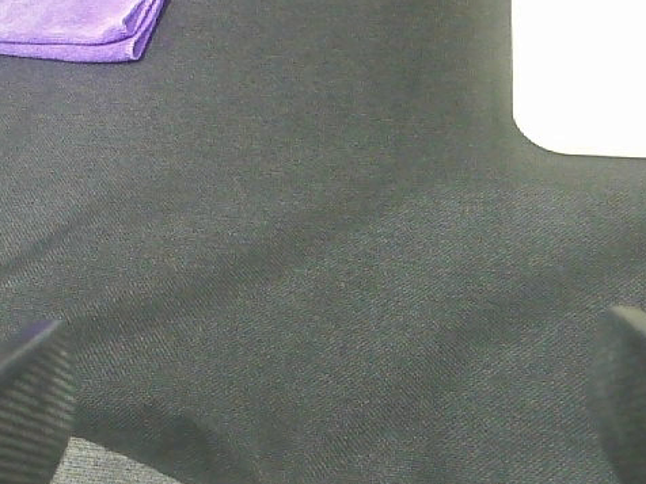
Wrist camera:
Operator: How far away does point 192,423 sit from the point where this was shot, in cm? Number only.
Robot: 34.3
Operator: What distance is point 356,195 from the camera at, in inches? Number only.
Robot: 15.8
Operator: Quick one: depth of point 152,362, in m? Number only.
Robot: 0.361
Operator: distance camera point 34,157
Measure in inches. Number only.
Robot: 17.2
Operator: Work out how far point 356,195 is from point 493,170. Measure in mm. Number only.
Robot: 84
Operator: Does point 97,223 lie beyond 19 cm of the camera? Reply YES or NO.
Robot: YES
